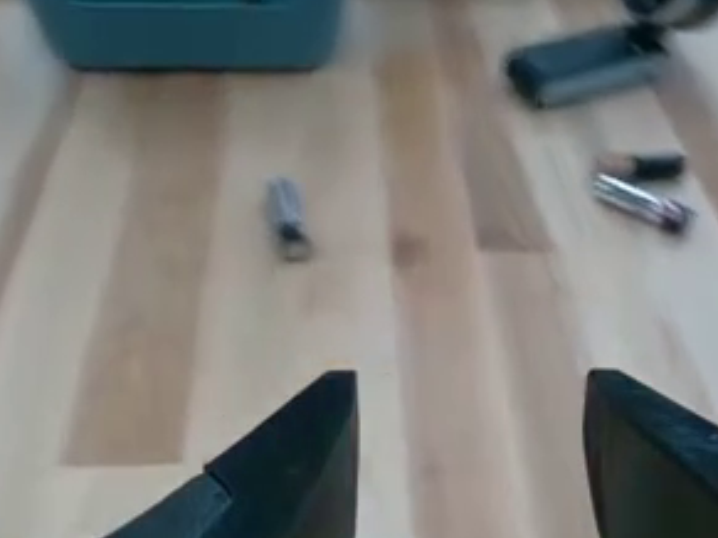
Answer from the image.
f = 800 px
In the depth comparison of point <578, 186> and point <245, 334>, the closer one is point <245, 334>.
The distance between the lens and point <669, 257> is 40 centimeters.
The nearer to the camera, of point <642, 341> and point <435, 141>, is point <642, 341>.
Relative to the camera, point <349, 124> sits at a depth of 47 centimeters.
